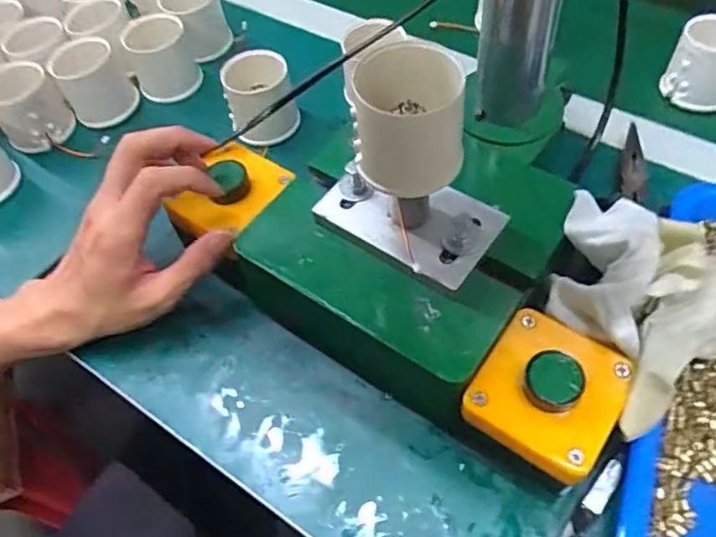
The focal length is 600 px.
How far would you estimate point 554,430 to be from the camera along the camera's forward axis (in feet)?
0.96

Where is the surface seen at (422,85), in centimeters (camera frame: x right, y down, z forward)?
(2.9, -8.4, 27.5)

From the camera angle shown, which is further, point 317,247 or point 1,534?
point 1,534

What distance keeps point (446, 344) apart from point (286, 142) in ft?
0.83

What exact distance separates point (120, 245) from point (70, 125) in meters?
0.23

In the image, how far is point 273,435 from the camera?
0.36 meters

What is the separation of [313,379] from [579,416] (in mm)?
159

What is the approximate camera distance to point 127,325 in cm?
37.3

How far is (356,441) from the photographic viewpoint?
353 millimetres

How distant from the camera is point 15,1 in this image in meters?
0.54

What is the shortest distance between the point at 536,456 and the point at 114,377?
259 millimetres

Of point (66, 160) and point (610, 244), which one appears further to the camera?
point (66, 160)

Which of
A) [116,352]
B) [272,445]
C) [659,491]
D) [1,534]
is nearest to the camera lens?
[659,491]

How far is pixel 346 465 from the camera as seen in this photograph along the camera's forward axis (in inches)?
13.56

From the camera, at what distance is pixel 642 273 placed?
0.987 feet

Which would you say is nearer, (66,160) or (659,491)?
(659,491)

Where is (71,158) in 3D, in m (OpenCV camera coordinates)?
(-0.238, -0.092, 0.500)

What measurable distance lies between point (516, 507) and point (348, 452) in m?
0.10

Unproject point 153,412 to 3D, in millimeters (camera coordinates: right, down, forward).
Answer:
(-126, 89, 372)

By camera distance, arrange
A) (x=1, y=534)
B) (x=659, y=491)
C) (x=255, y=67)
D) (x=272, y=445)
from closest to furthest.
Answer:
(x=659, y=491)
(x=272, y=445)
(x=255, y=67)
(x=1, y=534)

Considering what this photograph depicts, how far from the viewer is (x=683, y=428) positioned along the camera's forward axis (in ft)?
1.08

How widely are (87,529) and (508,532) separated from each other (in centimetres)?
38.5

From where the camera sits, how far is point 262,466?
13.58 inches
